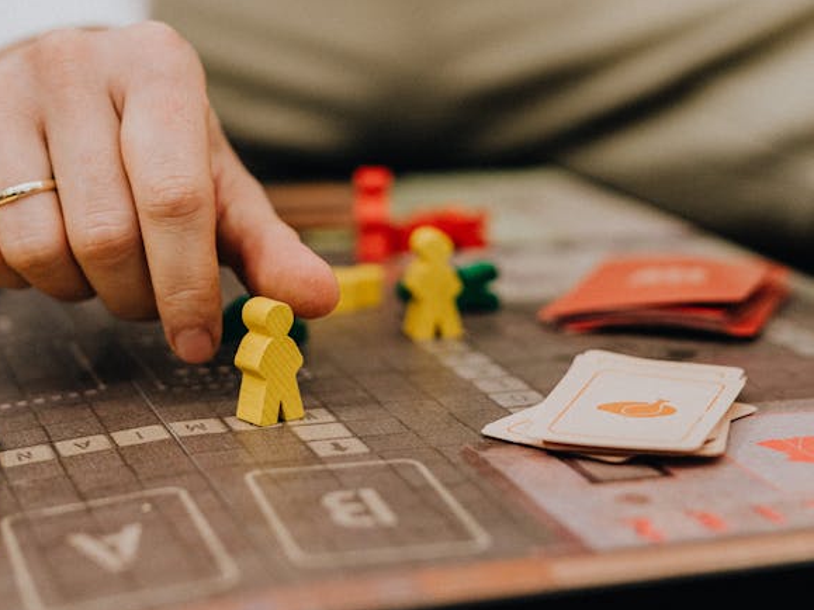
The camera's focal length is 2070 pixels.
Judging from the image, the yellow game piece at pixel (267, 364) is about 31mm long.
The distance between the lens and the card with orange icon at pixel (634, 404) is 519mm.
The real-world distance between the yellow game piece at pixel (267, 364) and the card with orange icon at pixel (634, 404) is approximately 92mm.
